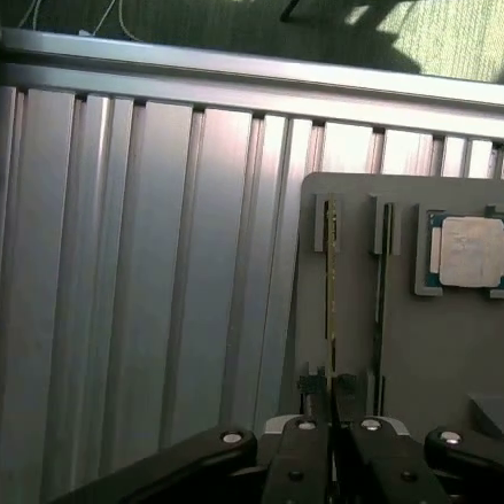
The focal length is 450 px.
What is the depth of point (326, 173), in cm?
29.4
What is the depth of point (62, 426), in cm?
30.8
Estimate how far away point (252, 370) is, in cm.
30.3
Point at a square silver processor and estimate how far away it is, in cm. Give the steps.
Position in the image: (472, 246)
Opposite edges: (467, 287), (472, 217)
Size in the image = √((472 − 467)² + (287 − 217)²) = 70 px
Physical size ≈ 4.3 cm
Distance = focal length × physical size / size in the image = 450 × 4.3 / 70 = 27.6 cm
